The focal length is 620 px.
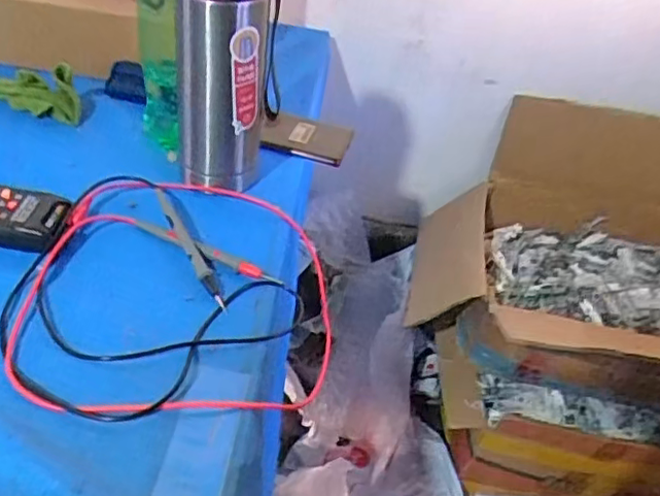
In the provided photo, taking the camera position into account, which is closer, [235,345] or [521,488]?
[235,345]

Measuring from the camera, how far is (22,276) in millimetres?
481

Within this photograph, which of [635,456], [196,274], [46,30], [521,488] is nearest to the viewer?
[196,274]

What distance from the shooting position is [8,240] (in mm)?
507

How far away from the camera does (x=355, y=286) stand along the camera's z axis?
43.15 inches

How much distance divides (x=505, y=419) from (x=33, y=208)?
72.4 cm

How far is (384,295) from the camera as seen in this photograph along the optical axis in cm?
109.3

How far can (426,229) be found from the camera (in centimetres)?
114.2

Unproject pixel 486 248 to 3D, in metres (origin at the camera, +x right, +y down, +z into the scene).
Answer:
(0.265, 0.001, 1.084)

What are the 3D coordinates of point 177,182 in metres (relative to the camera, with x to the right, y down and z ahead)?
(-0.152, -0.065, 0.616)

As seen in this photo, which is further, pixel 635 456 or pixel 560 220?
pixel 560 220

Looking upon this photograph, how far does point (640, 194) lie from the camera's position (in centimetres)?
105.7

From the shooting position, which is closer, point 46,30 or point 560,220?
point 46,30

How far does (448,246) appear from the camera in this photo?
3.741 ft

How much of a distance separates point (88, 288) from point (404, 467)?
75.4 centimetres

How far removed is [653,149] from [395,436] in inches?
23.87

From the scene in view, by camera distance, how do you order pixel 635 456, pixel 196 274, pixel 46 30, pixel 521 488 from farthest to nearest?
pixel 521 488 > pixel 635 456 > pixel 46 30 > pixel 196 274

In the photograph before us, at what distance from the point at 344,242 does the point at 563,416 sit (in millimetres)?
439

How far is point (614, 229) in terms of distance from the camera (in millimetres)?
1095

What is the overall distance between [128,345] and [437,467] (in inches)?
30.18

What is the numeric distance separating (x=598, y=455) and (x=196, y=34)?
2.658ft

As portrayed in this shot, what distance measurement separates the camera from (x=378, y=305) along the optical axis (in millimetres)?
1099

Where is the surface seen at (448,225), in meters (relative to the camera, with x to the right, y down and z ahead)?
(0.208, -0.039, 1.124)
